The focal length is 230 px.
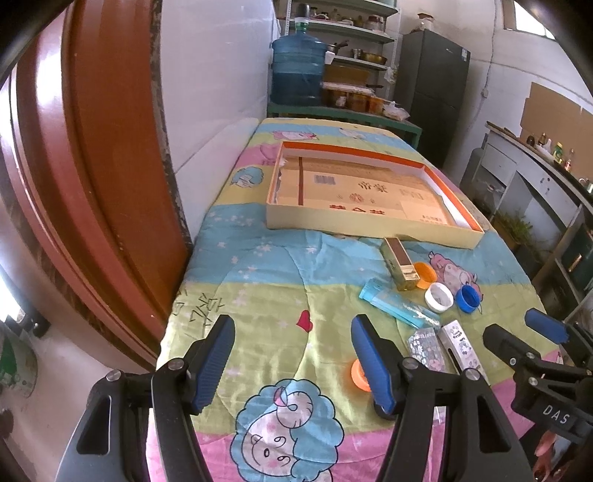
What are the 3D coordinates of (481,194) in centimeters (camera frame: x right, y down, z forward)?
(134.6, -45.8, 116.4)

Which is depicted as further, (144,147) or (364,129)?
(364,129)

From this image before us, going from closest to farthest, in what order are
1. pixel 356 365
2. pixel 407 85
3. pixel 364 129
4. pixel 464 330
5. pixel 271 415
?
pixel 271 415
pixel 356 365
pixel 464 330
pixel 364 129
pixel 407 85

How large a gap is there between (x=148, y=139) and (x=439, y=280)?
1.009 ft

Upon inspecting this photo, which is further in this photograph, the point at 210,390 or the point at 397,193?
the point at 397,193

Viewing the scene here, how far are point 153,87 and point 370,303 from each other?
0.260 metres

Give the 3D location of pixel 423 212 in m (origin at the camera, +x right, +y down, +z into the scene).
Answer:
(0.197, -0.070, 0.301)

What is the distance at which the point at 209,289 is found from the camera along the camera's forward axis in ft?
0.623

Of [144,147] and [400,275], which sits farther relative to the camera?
[400,275]

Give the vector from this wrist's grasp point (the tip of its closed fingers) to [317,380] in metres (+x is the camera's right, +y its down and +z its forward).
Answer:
(0.017, 0.050, 0.012)

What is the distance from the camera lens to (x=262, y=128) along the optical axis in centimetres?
58.7

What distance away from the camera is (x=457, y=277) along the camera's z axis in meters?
0.217

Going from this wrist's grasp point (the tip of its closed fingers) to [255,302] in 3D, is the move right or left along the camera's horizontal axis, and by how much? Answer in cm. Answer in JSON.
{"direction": "left", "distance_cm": 3.1}

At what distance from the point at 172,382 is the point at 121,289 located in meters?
0.146

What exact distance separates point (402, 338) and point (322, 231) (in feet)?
0.459

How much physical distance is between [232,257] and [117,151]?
5.73 inches

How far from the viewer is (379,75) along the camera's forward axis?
1547mm

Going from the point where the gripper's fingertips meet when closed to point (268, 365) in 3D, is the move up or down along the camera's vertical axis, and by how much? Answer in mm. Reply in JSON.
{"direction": "down", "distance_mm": 41}

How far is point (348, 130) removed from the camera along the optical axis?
2.077 ft

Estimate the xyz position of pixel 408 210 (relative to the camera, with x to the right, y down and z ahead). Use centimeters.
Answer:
(16.9, -7.0, 29.8)

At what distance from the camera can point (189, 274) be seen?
20.3cm

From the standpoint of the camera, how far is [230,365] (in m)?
0.146

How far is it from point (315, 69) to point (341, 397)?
120.7 cm

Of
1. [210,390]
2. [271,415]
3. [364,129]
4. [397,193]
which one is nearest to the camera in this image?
[210,390]

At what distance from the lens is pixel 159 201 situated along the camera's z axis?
16.7 cm

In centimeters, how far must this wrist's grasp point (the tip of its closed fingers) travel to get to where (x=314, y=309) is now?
5.7

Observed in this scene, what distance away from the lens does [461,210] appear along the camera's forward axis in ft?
0.943
